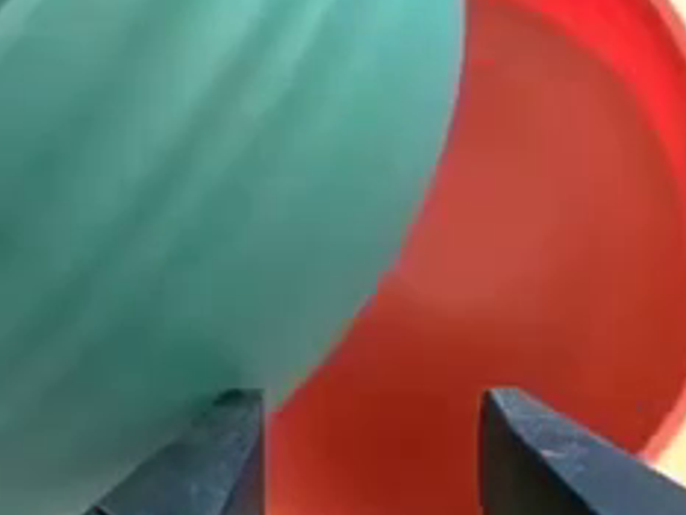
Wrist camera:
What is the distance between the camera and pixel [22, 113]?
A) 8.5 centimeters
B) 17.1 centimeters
A)
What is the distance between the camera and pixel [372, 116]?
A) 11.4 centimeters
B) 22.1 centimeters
A)
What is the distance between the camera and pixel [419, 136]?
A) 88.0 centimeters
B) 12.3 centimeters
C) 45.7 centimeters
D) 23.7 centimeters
B)
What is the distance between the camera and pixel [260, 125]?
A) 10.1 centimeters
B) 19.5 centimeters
A)
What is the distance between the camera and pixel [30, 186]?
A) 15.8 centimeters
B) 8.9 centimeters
B)
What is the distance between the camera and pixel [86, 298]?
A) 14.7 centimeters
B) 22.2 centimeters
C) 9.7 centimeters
C)
